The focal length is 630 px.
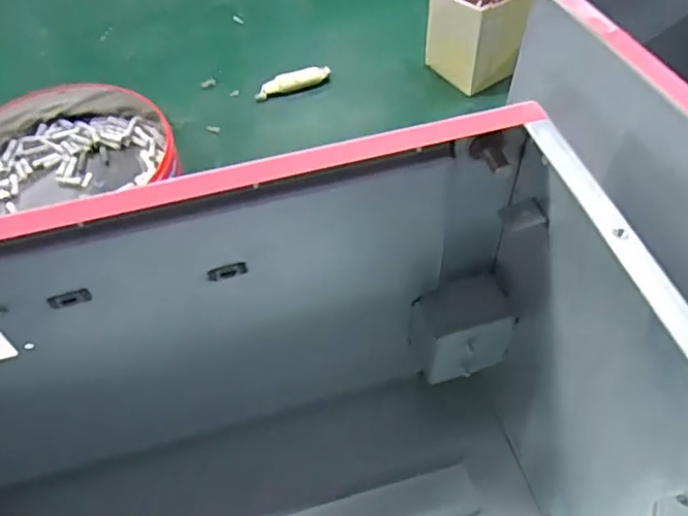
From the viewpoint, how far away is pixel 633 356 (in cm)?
33.7

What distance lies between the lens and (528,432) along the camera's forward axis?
517mm

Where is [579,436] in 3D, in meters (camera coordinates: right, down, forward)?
(0.161, 0.122, 0.434)

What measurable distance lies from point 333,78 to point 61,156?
37.6 cm

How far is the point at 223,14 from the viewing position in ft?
3.222

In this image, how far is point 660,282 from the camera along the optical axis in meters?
0.289

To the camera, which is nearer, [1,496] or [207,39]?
[1,496]

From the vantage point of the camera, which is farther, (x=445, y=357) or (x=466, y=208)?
(x=445, y=357)

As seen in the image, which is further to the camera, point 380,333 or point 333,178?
point 380,333

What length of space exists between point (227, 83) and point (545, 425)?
63.2 cm

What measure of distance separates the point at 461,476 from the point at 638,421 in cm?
22.0

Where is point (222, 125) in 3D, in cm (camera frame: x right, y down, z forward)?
(-16.1, -17.6, 83.9)

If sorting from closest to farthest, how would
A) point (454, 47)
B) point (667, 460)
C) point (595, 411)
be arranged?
point (667, 460)
point (595, 411)
point (454, 47)

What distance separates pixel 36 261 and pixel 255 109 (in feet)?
1.815

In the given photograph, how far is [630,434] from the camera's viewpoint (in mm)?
366

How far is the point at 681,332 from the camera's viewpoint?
27.4 cm

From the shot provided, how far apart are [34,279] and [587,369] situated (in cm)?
33.4

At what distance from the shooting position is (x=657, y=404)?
1.076 feet

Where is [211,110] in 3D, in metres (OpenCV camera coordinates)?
(-0.178, -0.197, 0.848)

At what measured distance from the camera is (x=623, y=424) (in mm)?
369

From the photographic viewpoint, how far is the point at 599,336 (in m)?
0.368

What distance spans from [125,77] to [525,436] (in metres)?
0.689

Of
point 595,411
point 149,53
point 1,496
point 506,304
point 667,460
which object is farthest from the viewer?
point 149,53
